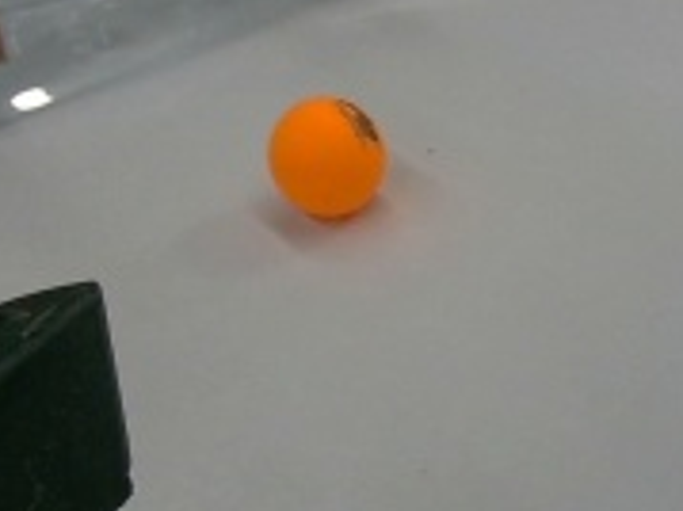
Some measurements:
### Who is nearer to the camera, the spot at (x=337, y=238) or the spot at (x=66, y=24)? Answer in a sentence.
The nearer one is the spot at (x=337, y=238).

### Who is nearer to the camera, the spot at (x=463, y=432) or the spot at (x=165, y=181)? Answer in a sentence.
The nearer one is the spot at (x=463, y=432).

### Who is nearer to the camera, the spot at (x=20, y=120) or the spot at (x=28, y=352)? Answer in a sentence.
The nearer one is the spot at (x=28, y=352).

### camera to the spot at (x=93, y=211) distance pls
Answer in a sentence.
The camera is 32.4cm from the spot at (x=93, y=211).

### Next, the distance between the spot at (x=463, y=432) and the spot at (x=165, y=181). Tell me briefly.
Estimated: 16.9cm.

### Estimate the real-world distance between the spot at (x=20, y=120) and the spot at (x=93, y=211). Tell me briefly.
Straight line: 8.7cm.

### What's the spatial distance between the spot at (x=337, y=238) and the spot at (x=28, y=352)? Tell me briefly.
roughly 21.9cm

